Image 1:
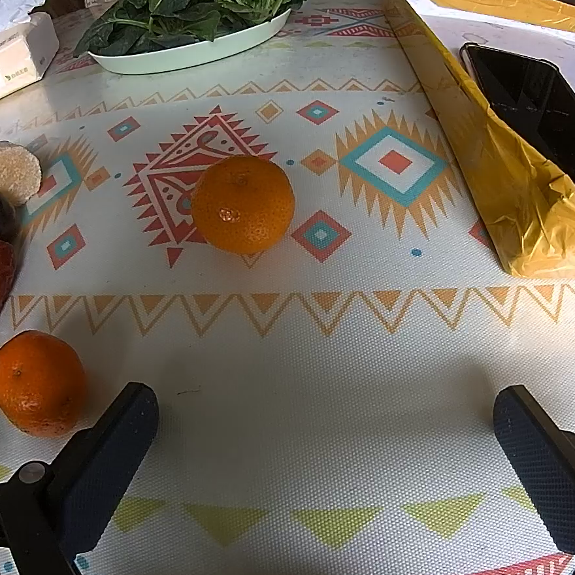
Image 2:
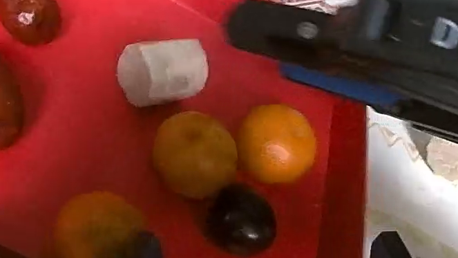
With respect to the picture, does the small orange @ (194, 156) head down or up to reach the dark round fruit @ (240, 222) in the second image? Down
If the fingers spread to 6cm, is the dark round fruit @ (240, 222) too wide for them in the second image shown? No
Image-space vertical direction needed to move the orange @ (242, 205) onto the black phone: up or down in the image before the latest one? Up
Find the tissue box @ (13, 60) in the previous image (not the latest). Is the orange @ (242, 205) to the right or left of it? Right
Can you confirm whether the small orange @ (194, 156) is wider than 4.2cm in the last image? No
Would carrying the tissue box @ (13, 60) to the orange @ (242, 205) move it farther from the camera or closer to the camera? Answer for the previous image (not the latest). Closer
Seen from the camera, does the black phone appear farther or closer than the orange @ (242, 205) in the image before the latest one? Farther
